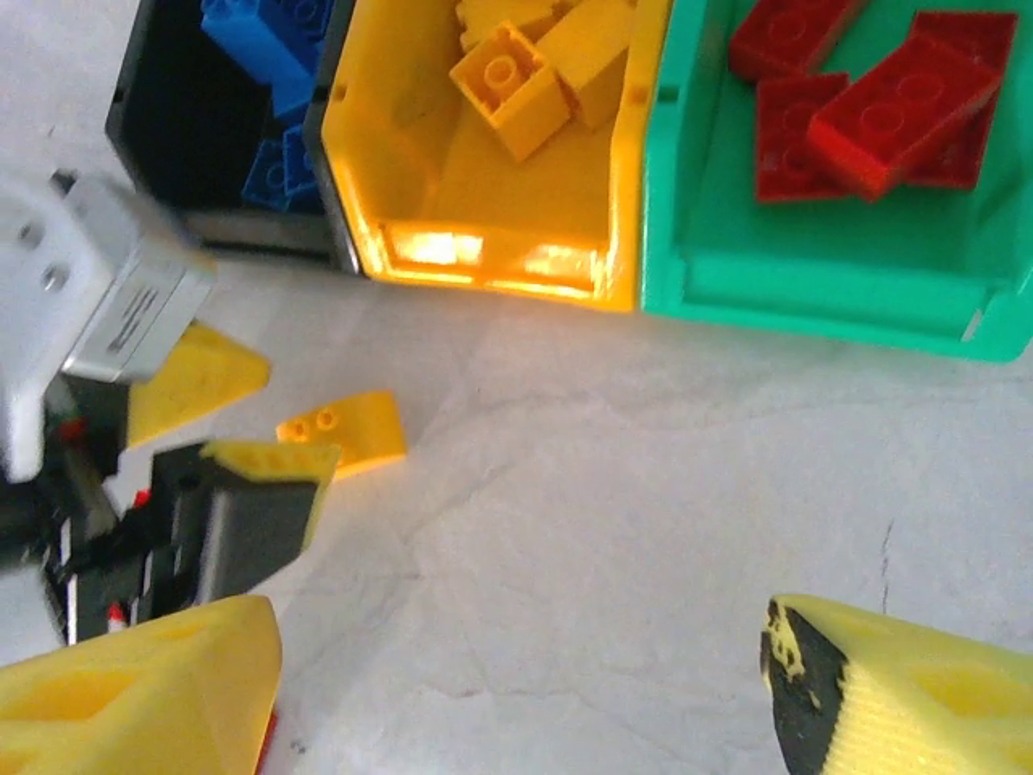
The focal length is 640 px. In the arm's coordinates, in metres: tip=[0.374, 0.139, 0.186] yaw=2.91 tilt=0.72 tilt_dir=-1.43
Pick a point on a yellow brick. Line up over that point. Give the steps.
Yellow brick: pixel (504, 76)
Where the gripper would land: (647, 559)
Error right in the image ≈ -0.043 m
Error up in the image ≈ 0.197 m
Image right, in the arm's axes = (cos(yaw), sin(yaw)) = (cos(2.91), sin(2.91)) = (-0.973, 0.230)
Image up, in the arm's axes = (-sin(yaw), cos(yaw)) = (-0.230, -0.973)
Move = error right × image right + error up × image up = -0.043 × (-0.973, 0.230) + 0.197 × (-0.230, -0.973) = (-0.003, -0.202) m
Target = tip + move = (0.374, 0.139) + (-0.003, -0.202) = (0.371, -0.063) m
Length of the move = √((-0.003)² + (-0.202)²) = 0.202 m
Lined up already (within 0.02 m)? 0.202 ≥ 0.02, so no
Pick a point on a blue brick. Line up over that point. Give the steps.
Blue brick: pixel (252, 31)
Where the gripper would land: (647, 559)
Error right in the image ≈ -0.151 m
Error up in the image ≈ 0.226 m
Image right, in the arm's axes = (cos(yaw), sin(yaw)) = (cos(2.91), sin(2.91)) = (-0.973, 0.230)
Image up, in the arm's axes = (-sin(yaw), cos(yaw)) = (-0.230, -0.973)
Move = error right × image right + error up × image up = -0.151 × (-0.973, 0.230) + 0.226 × (-0.230, -0.973) = (0.095, -0.255) m
Target = tip + move = (0.374, 0.139) + (0.095, -0.255) = (0.469, -0.116) m
Length of the move = √(0.095² + (-0.255)²) = 0.272 m
Lined up already (within 0.02 m)? 0.272 ≥ 0.02, so no
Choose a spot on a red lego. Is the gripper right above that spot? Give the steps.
Red lego: pixel (901, 113)
Where the gripper would land: (647, 559)
Error right in the image ≈ 0.095 m
Error up in the image ≈ 0.143 m
Image right, in the arm's axes = (cos(yaw), sin(yaw)) = (cos(2.91), sin(2.91)) = (-0.973, 0.230)
Image up, in the arm's axes = (-sin(yaw), cos(yaw)) = (-0.230, -0.973)
Move = error right × image right + error up × image up = 0.095 × (-0.973, 0.230) + 0.143 × (-0.230, -0.973) = (-0.125, -0.117) m
Target = tip + move = (0.374, 0.139) + (-0.125, -0.117) = (0.249, 0.022) m
Length of the move = √((-0.125)² + (-0.117)²) = 0.171 m
Lined up (within 0.02 m)? 0.171 ≥ 0.02, so no
